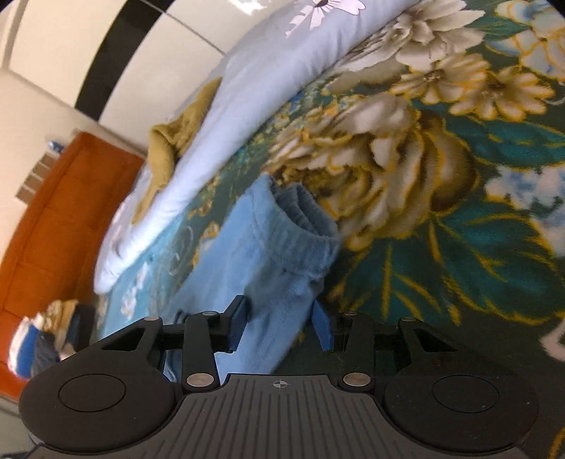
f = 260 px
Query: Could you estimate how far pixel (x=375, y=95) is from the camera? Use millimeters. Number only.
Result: 215
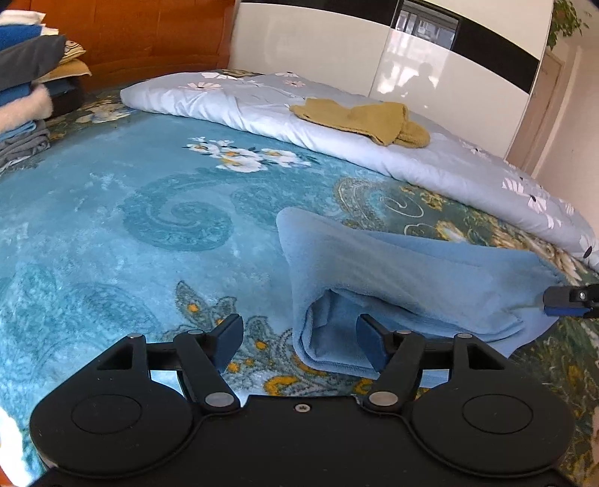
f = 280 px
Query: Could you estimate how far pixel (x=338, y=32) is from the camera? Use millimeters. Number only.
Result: 1388
